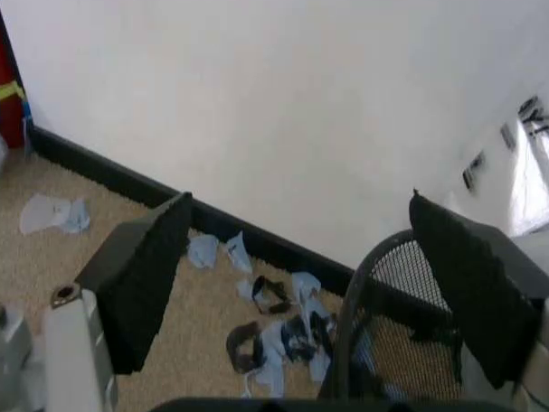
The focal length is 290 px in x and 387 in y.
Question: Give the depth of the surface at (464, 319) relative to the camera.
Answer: about 3.7 inches

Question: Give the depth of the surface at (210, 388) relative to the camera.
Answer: about 15.3 inches

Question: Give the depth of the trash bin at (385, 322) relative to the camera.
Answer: about 19.4 inches

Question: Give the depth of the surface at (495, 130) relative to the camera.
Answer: about 12.5 inches

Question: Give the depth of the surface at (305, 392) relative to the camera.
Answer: about 16.0 inches

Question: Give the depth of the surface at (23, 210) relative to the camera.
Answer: about 19.3 inches

